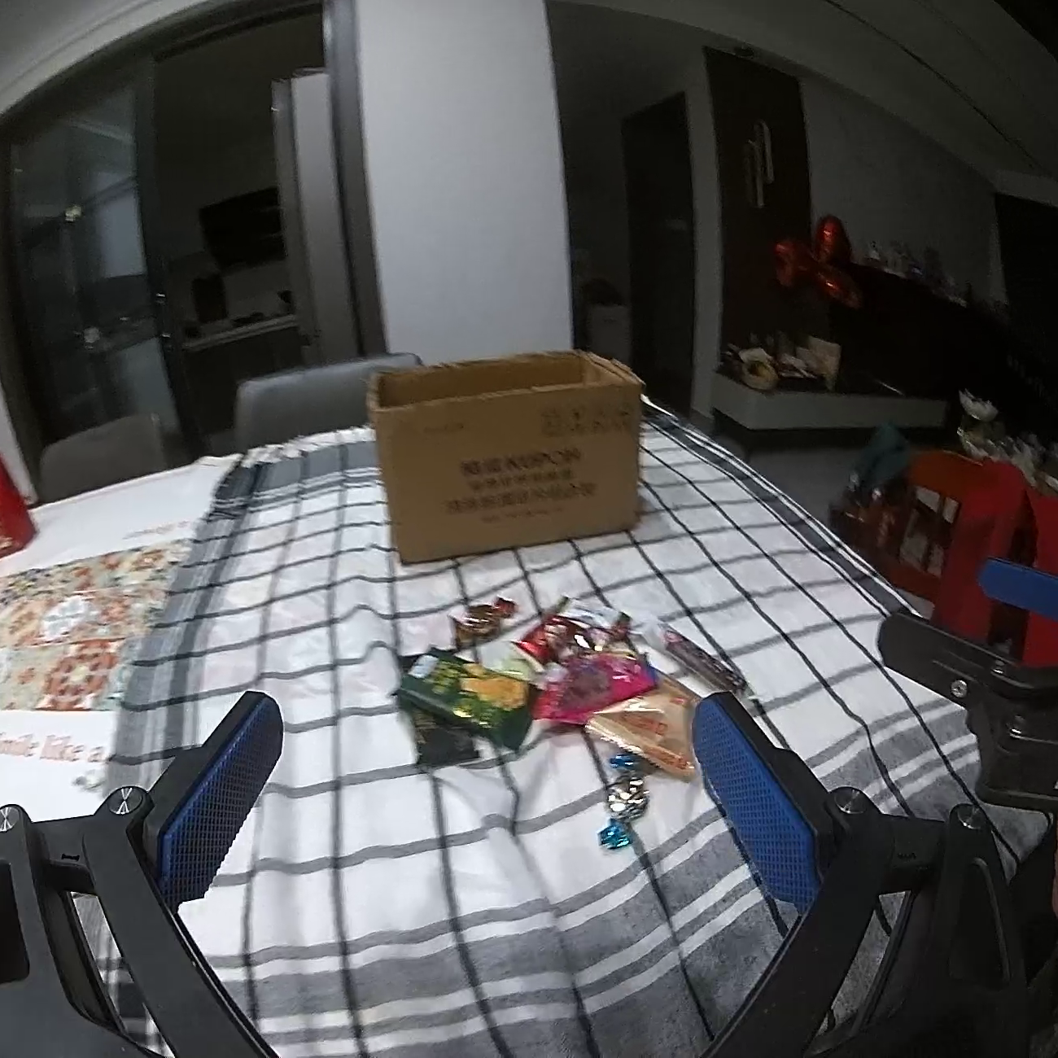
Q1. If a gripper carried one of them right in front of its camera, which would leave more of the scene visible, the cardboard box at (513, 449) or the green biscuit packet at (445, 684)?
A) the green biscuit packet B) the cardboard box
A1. A) the green biscuit packet

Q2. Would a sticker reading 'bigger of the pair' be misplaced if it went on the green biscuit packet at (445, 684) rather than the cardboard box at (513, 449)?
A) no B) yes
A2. B) yes

